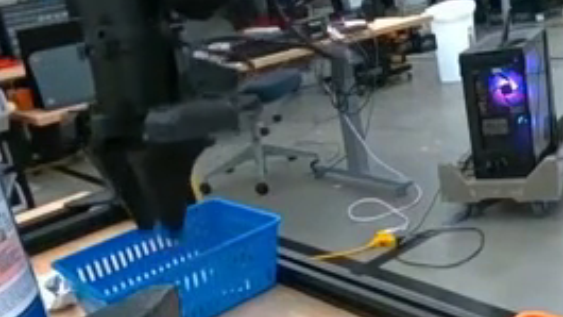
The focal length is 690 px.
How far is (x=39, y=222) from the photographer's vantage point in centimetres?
82.0

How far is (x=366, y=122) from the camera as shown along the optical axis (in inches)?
157.76

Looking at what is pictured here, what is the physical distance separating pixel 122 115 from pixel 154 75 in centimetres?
3.7

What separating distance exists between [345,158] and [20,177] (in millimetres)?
1712

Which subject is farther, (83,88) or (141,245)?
(83,88)

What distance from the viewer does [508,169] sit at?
8.044 ft

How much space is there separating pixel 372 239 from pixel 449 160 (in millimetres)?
824

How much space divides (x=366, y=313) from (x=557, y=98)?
3593 millimetres

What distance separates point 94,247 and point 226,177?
119.12 inches

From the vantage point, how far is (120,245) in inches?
22.92

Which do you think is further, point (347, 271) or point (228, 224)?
point (228, 224)

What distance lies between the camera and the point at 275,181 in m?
3.348

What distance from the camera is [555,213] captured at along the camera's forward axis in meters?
2.377

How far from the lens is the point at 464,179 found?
2512 mm

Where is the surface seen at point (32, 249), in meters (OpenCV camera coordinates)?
(-0.263, 0.099, 0.766)

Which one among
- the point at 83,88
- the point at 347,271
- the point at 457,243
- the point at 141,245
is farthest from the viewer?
the point at 457,243

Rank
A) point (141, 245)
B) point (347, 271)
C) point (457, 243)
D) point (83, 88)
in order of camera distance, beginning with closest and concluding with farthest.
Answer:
1. point (347, 271)
2. point (141, 245)
3. point (83, 88)
4. point (457, 243)

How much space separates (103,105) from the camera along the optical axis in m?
0.516

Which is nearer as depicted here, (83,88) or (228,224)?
(228,224)

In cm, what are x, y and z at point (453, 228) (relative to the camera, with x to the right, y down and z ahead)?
(62.8, 25.6, 244.2)

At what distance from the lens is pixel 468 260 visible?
2187 millimetres

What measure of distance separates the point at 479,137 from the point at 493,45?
337mm

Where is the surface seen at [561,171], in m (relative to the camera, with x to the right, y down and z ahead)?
(1.006, 0.045, 2.369)
